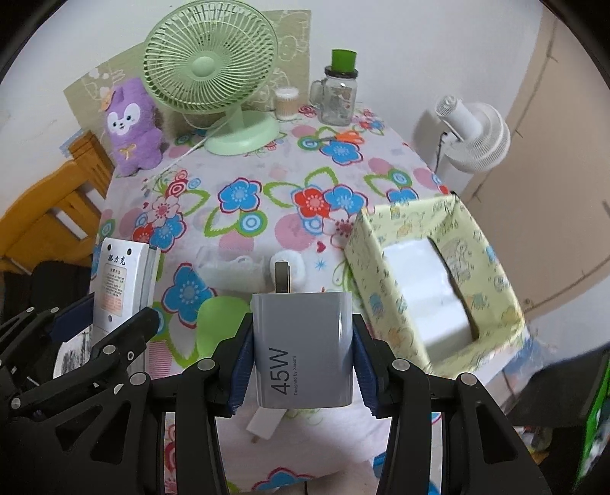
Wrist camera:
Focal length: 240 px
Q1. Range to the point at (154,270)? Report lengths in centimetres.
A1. 12.6

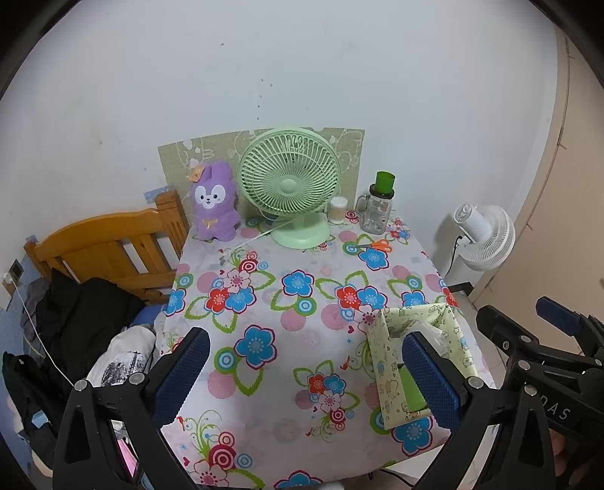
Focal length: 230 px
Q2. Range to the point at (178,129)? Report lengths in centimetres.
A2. 48.3

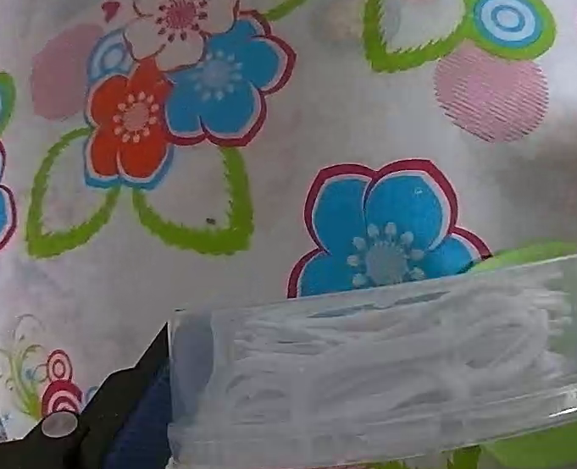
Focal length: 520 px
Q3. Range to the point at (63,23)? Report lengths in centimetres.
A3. 29.5

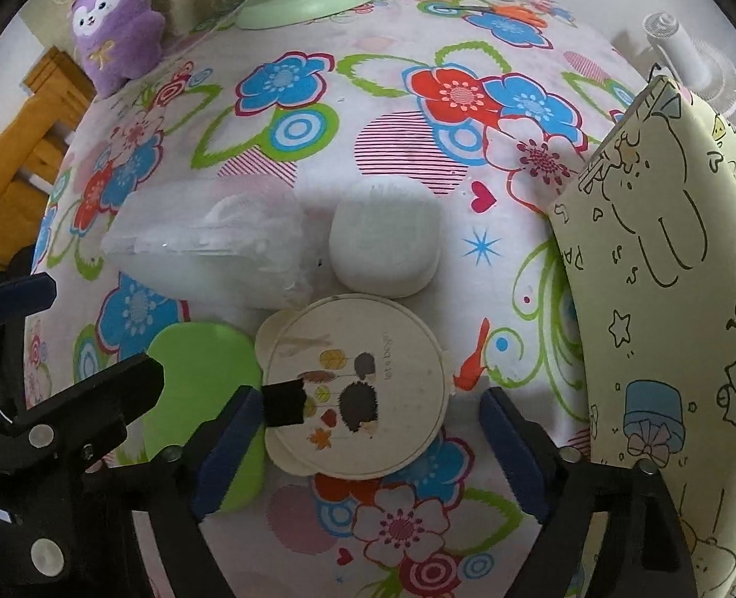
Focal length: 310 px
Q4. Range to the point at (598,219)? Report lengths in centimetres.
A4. 8.7

